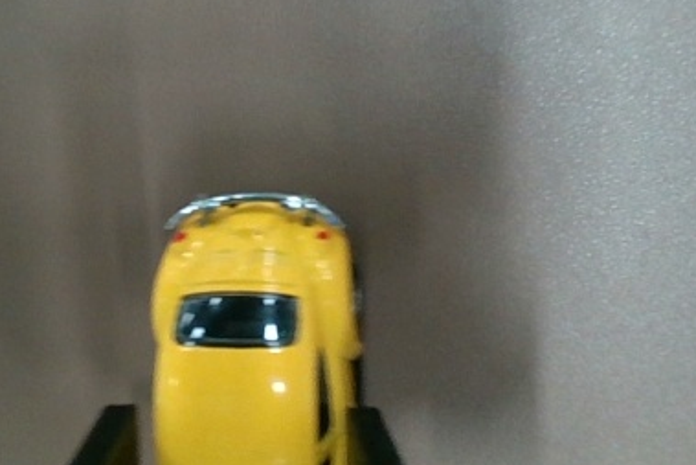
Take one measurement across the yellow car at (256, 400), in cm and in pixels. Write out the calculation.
Actual size ≈ 4.1 cm
Endpoints: (154, 409), (355, 393)
Size in pixels = √((355 − 154)² + (409 − 393)²) = 202 px
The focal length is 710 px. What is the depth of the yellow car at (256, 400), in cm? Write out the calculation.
Distance from the camera = focal length × actual size / size in pixels = 710 × 4.1 / 202 = 14.4 cm
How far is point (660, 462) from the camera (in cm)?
16.0
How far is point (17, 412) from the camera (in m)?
0.192
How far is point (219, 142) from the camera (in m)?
0.172
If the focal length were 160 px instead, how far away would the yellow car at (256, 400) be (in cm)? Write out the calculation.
Distance from the camera = focal length × actual size / size in pixels = 160 × 4.1 / 202 = 3.2 cm
